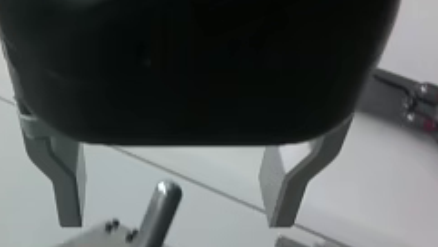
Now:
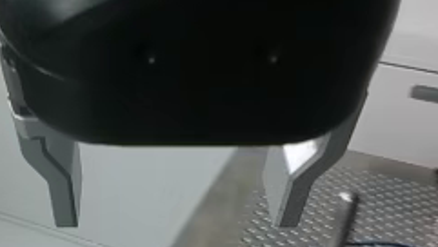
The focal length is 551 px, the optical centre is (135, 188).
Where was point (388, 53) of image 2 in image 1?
[260, 201]
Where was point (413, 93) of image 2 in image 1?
[278, 244]
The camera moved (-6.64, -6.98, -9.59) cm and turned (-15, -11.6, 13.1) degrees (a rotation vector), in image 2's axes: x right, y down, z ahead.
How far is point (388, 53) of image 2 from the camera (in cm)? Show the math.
Same point in image 1: (260, 201)
Lens distortion: small
Without the rotation = (260, 201) rotated by (15, 11.6, -13.1) degrees = (374, 4)
Parallax in y = 4 - 53 = -49 px
Pixels from centre = 4 - 188 = -184 px
Depth = (focal length * move down - pixels from centre * move ahead) / parallax = (551 * (-6.98) - (-184) * (-9.59)) / (-49) = (-3845.98 - 1764.56) / (-49) = -5610.54 / (-49) = 114.5 cm
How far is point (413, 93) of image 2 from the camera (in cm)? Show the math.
Same point in image 1: (278, 244)
Lens distortion: small
Without the rotation = (278, 244) rotated by (15, 11.6, -13.1) degrees = (401, 47)
Parallax in y = 47 - 93 = -46 px
Pixels from centre = 47 - 188 = -141 px
Depth = (focal length * move down - pixels from centre * move ahead) / parallax = (551 * (-6.98) - (-141) * (-9.59)) / (-46) = (-3845.98 - 1352.19) / (-46) = -5198.17 / (-46) = 113.0 cm
